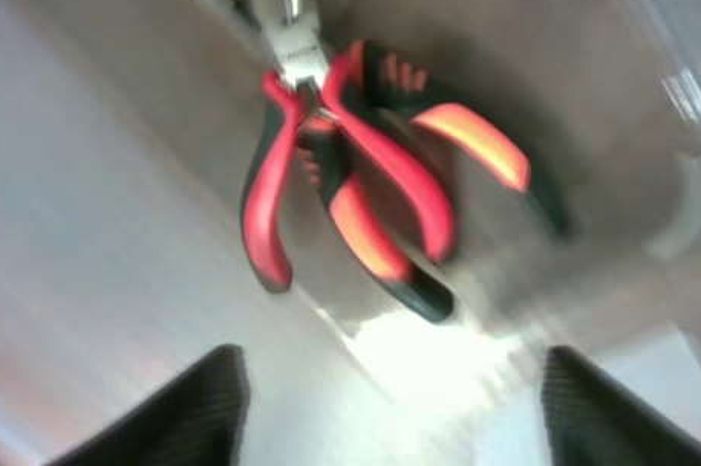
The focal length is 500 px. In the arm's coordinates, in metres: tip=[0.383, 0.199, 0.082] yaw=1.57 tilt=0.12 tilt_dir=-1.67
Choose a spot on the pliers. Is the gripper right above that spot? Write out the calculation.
Pliers: at (363, 81)
Going straight down, the gripper lands at: (419, 209)
Offset right in the picture ≈ -0.018 m
Offset up in the picture ≈ 0.040 m
Picture right, in the arm's axes = (cos(yaw), sin(yaw)) = (cos(1.57), sin(1.57)) = (0.001, 1.000)
Picture up, in the arm's axes = (-sin(yaw), cos(yaw)) = (-1.000, 0.001)
Move = offset right × picture right + offset up × picture up = -0.018 × (0.001, 1.000) + 0.040 × (-1.000, 0.001) = (-0.040, -0.018) m
New position = tip + move = (0.383, 0.199) + (-0.040, -0.018) = (0.343, 0.181) m
Distance to move = √((-0.040)² + (-0.018)²) = 0.044 m
Lined up (within 0.02 m)? 0.044 ≥ 0.02, so no
